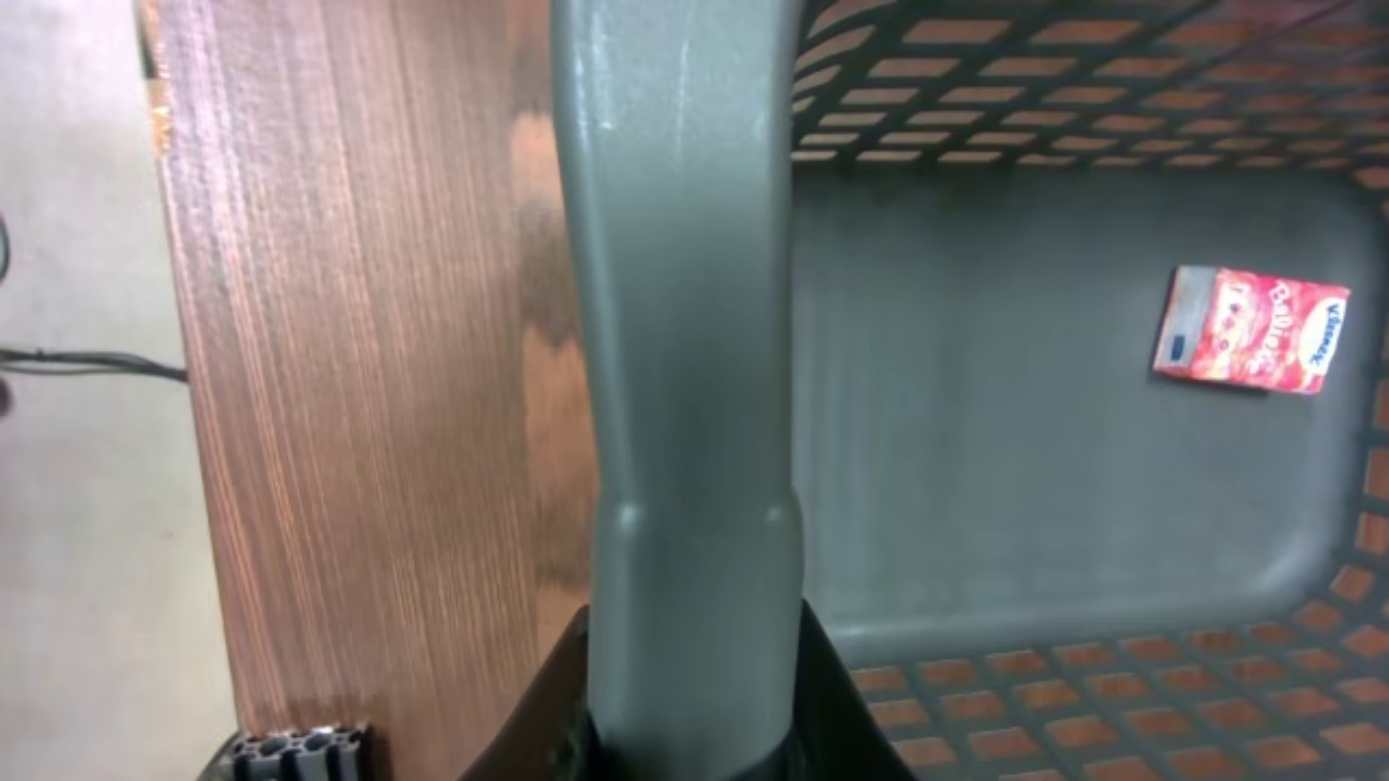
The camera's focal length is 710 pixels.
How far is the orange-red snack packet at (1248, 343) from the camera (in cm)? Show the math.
True size ≈ 5.3 cm
Edge pixels: (1242, 384), (1259, 275)
Size in the image = √((1259 - 1242)² + (384 - 275)²) = 110 px
Depth = focal length × true size / size in the image = 710 × 5.3 / 110 = 34.2 cm
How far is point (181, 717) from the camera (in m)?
1.089
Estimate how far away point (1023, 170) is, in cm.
32.1
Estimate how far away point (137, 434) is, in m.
1.025
